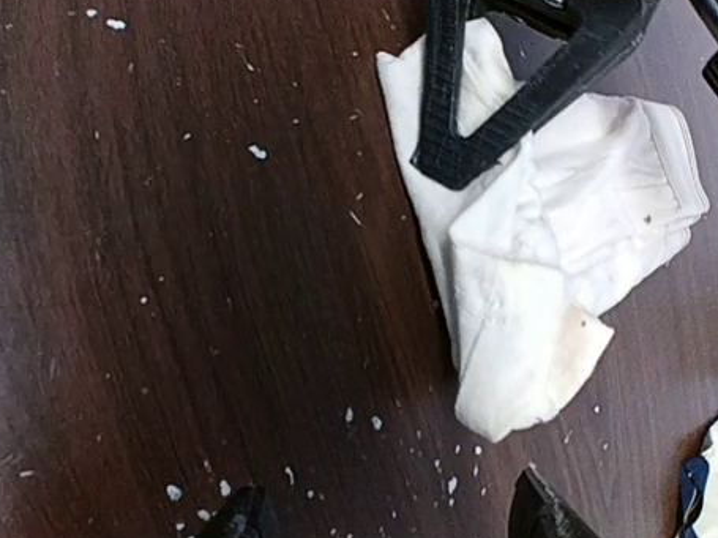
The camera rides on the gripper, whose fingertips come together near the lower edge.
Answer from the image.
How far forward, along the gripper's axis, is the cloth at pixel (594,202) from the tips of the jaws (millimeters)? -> 114 mm
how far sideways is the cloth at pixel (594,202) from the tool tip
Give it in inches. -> right: 3.0 in
